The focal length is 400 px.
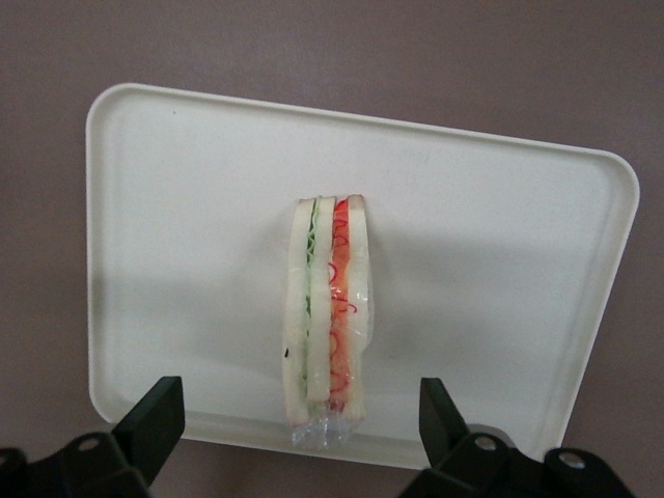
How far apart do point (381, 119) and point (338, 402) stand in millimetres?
184

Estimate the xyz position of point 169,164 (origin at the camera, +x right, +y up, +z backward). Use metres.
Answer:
(-0.118, 0.064, -0.285)

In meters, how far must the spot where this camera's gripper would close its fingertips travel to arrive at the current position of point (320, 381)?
0.076

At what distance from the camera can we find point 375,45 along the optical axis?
26.5cm

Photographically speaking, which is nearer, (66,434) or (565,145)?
(565,145)

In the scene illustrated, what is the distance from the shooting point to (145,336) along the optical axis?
0.317 m

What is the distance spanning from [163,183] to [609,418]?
0.393 m

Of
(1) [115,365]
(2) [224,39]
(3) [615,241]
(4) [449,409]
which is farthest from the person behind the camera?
(1) [115,365]

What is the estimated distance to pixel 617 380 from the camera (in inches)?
12.43

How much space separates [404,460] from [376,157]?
24.8cm

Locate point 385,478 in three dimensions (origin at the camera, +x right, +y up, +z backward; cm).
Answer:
(4.3, -19.2, -34.3)

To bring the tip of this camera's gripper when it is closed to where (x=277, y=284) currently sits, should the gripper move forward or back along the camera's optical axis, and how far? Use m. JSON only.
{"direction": "forward", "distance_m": 0.141}

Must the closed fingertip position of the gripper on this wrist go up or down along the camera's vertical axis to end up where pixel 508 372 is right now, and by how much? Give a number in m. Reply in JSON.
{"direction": "down", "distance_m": 0.041}

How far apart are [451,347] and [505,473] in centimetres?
22.2

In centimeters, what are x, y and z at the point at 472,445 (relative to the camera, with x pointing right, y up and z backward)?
(3.5, -4.9, -10.3)

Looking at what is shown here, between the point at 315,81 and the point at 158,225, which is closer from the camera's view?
the point at 315,81

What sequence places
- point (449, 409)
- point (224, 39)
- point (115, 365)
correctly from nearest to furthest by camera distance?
point (449, 409)
point (224, 39)
point (115, 365)

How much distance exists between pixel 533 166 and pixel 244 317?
0.238 metres

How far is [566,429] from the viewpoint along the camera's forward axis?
1.072 feet

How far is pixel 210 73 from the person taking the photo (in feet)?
0.892

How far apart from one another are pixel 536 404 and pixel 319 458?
18.4 centimetres

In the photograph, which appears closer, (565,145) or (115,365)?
(565,145)

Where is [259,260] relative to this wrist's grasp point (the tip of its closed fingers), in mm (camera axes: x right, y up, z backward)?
(-44, 48, -137)

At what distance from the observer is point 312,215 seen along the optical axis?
274 mm

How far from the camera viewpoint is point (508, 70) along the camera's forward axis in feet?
0.873

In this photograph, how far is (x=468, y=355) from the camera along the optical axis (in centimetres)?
31.2

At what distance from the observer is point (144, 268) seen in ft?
0.996
